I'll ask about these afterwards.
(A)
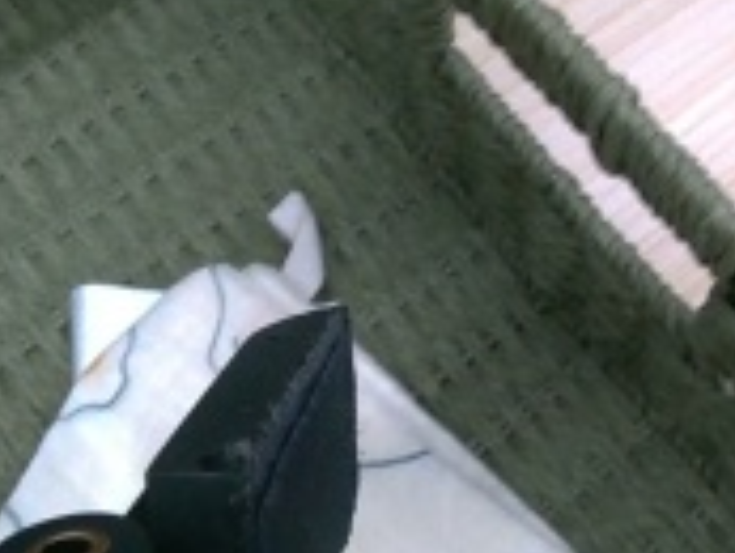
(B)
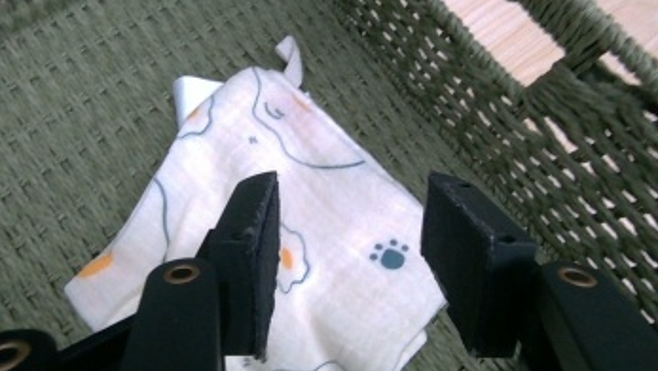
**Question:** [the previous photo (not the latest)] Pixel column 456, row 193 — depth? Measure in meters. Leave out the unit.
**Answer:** 0.268

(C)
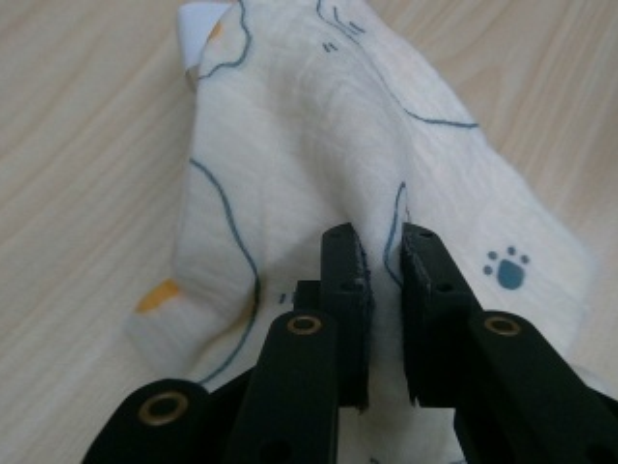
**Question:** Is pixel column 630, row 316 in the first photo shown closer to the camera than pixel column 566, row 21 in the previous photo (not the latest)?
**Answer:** no

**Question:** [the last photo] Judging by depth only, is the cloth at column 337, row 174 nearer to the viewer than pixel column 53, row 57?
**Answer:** yes

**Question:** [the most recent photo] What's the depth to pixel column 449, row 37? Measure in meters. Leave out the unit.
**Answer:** 0.178

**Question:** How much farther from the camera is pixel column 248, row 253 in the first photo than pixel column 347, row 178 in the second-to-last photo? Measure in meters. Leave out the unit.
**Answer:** 0.071

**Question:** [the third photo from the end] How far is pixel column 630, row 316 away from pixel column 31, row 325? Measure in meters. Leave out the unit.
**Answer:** 0.165

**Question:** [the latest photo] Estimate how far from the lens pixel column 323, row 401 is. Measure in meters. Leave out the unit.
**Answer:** 0.055

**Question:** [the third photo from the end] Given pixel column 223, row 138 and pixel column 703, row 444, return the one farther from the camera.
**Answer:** pixel column 223, row 138

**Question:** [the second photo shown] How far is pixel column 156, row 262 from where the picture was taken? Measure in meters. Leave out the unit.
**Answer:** 0.179

